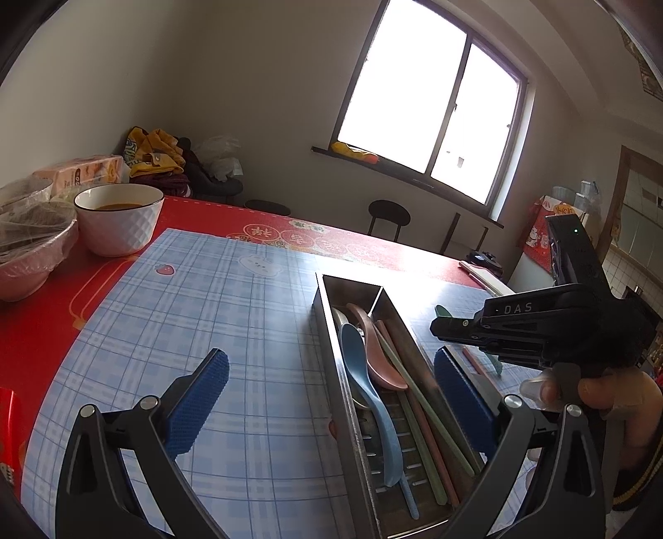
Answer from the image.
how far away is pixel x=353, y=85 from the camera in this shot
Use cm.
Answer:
109.3
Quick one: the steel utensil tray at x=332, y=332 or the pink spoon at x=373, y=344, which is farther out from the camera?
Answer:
pink spoon
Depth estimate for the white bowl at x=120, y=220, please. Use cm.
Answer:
22.3
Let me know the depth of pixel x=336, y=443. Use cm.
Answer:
15.7
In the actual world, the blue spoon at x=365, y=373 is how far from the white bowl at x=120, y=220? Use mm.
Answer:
317
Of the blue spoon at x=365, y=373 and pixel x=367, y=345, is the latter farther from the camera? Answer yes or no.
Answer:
Yes
